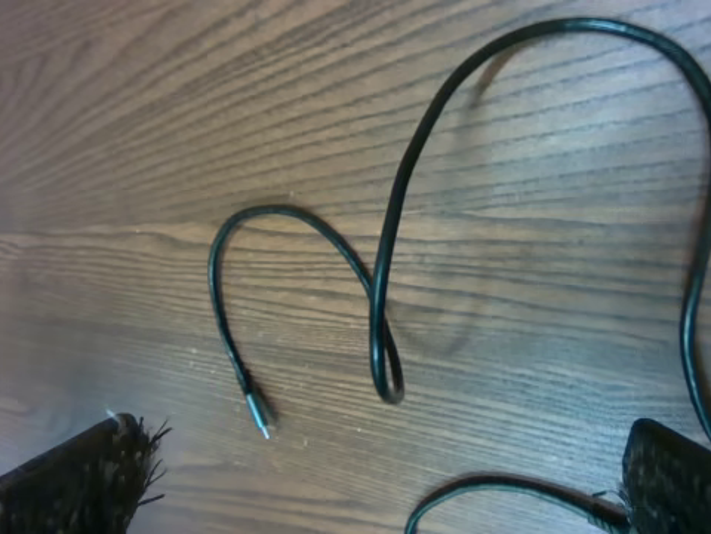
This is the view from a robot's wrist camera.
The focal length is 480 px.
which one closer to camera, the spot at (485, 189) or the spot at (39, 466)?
The spot at (39, 466) is closer to the camera.
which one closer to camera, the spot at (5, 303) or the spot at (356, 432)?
The spot at (356, 432) is closer to the camera.
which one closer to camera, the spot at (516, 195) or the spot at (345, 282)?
The spot at (516, 195) is closer to the camera.
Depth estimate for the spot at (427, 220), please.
21.8 cm.
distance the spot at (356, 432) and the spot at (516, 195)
It comes to 15.7 cm.
